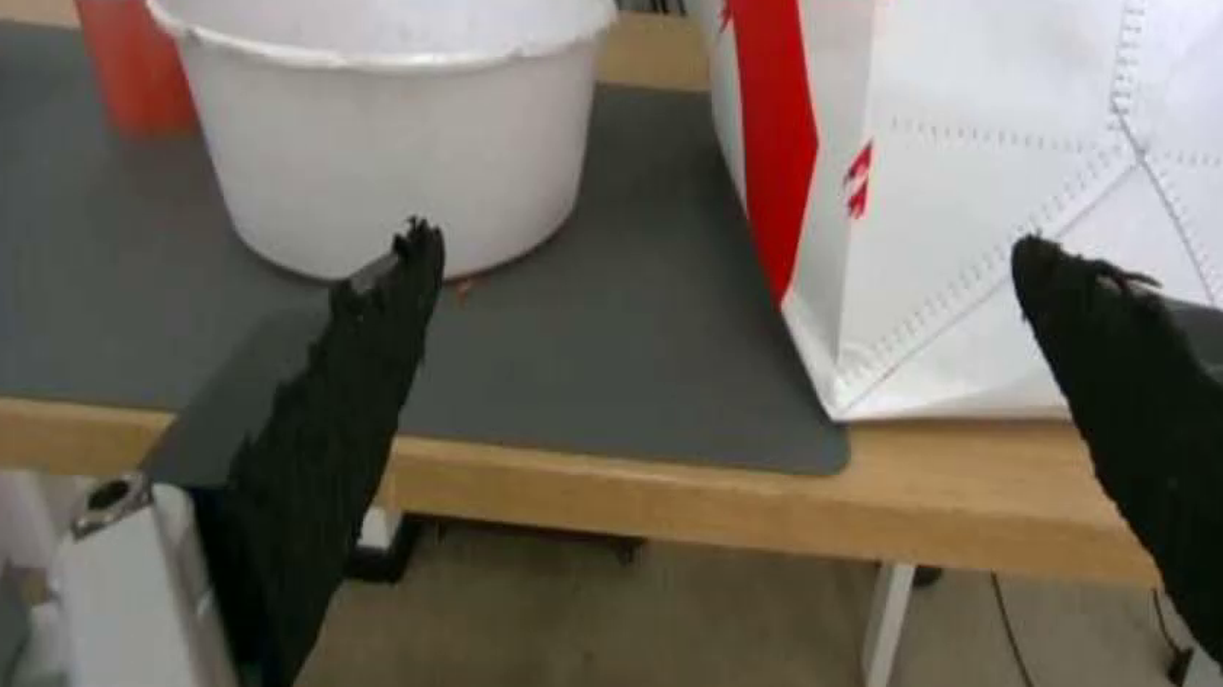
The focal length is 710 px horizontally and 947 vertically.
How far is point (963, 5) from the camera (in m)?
0.253
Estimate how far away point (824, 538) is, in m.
0.279
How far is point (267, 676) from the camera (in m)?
0.076
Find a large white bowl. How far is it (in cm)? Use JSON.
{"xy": [379, 84], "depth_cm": 29.3}
